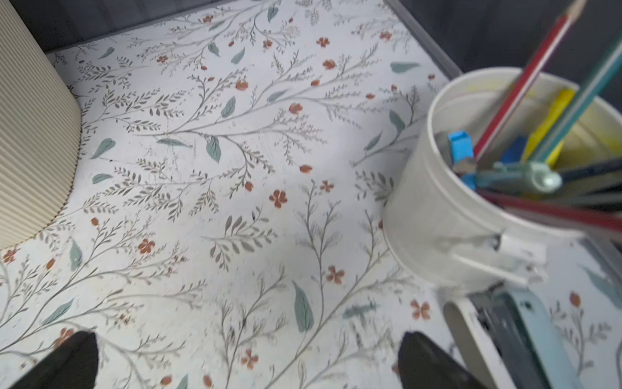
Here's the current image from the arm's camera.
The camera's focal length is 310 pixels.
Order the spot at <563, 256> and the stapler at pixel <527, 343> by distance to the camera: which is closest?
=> stapler at pixel <527, 343>
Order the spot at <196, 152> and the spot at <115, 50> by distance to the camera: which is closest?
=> spot at <196, 152>
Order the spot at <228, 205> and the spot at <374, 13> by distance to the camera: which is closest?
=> spot at <228, 205>
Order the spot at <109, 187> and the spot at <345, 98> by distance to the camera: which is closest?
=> spot at <109, 187>
